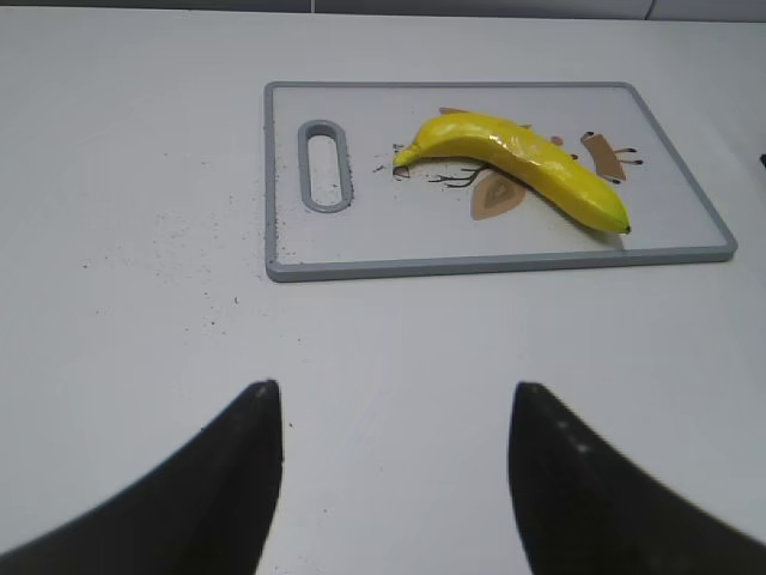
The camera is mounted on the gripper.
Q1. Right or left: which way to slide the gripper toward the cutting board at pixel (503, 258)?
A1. right

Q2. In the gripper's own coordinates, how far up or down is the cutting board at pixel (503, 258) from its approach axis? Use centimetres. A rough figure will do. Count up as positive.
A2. -7

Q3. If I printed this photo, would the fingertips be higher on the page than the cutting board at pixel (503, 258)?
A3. no

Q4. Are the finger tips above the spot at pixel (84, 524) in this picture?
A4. yes

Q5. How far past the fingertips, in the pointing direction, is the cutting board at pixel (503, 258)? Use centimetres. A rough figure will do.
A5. 31

